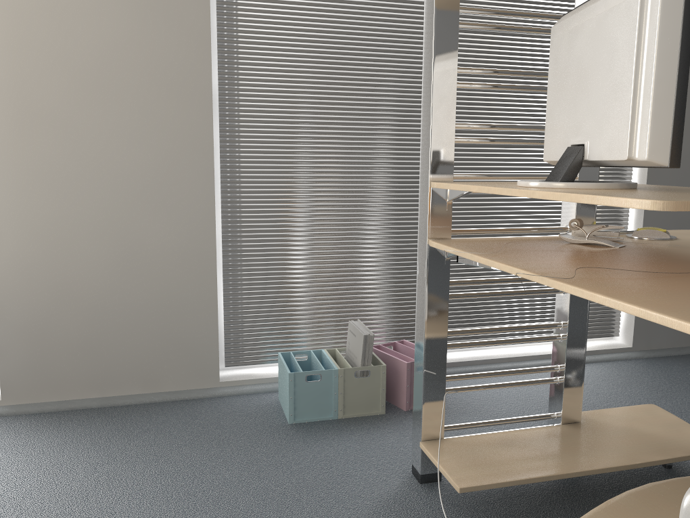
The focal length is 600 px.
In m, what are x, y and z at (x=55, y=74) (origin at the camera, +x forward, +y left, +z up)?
(2.12, 1.02, 0.65)

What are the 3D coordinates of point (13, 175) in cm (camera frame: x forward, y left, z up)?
(214, 118, 30)

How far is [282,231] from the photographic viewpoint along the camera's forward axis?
8.16ft

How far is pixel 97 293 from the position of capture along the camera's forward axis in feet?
7.46

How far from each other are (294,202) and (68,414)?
1.18m

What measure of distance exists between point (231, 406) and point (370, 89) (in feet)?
4.59

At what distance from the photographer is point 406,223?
8.62 feet

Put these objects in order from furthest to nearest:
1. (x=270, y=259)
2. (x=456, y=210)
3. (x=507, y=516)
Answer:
(x=456, y=210) → (x=270, y=259) → (x=507, y=516)

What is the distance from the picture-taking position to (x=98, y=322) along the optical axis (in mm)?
2289

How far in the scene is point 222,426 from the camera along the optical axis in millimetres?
2150

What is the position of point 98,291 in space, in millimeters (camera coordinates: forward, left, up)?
(2272, 933, -123)

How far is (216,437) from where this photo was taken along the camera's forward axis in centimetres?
207

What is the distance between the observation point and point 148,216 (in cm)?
228

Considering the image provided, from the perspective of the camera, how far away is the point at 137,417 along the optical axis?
222cm

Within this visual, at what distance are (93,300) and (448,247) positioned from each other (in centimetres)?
144

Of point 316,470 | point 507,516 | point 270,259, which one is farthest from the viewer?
point 270,259

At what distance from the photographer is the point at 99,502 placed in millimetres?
1671

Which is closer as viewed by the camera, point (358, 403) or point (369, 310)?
point (358, 403)

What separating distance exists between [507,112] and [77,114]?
1766 millimetres

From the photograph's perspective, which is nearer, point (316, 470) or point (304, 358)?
point (316, 470)

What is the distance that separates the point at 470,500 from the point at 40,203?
1.77 metres

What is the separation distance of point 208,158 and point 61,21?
2.22 feet
